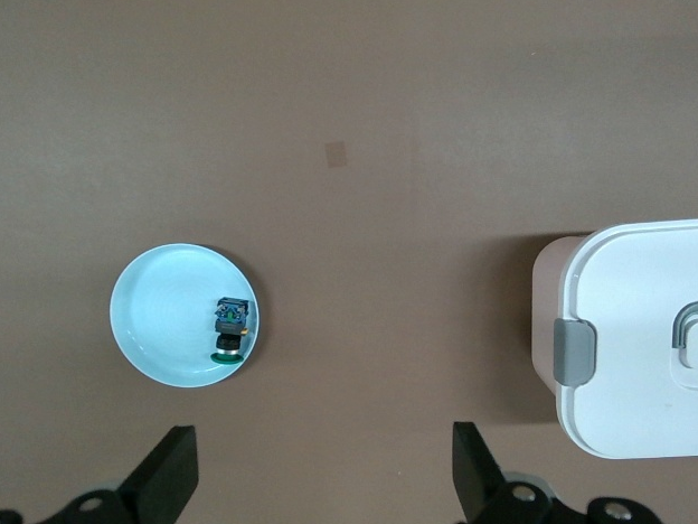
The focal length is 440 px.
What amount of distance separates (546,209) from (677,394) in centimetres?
24.3

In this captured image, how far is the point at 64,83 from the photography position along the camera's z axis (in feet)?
1.708

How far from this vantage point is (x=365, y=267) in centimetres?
54.9

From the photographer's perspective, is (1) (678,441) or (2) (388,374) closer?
(1) (678,441)

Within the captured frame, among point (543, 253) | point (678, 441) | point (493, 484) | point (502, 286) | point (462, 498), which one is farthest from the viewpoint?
point (502, 286)

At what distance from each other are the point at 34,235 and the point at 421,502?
61.6 centimetres

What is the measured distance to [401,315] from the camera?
21.93 inches

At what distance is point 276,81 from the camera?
52.0 centimetres

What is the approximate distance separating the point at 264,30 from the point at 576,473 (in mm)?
704

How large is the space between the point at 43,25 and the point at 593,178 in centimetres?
68.6

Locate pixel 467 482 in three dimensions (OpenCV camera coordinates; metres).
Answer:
(0.036, 0.066, 0.128)

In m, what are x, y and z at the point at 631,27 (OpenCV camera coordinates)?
(0.337, -0.280, 0.513)

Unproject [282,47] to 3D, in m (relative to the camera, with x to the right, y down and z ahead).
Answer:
(-0.079, -0.254, 0.516)

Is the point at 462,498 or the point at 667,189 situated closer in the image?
the point at 462,498

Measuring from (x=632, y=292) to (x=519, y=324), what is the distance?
17.3 centimetres

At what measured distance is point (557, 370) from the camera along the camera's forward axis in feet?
1.371

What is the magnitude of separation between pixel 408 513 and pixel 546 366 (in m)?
0.291

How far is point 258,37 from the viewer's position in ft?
1.687

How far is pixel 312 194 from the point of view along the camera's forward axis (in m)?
0.537

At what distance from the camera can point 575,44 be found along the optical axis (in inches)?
20.27

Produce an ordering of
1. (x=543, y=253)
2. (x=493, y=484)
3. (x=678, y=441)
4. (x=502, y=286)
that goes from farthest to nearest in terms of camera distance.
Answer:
(x=502, y=286) > (x=543, y=253) > (x=678, y=441) > (x=493, y=484)

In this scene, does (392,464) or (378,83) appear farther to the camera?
(392,464)

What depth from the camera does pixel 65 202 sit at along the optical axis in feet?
1.767
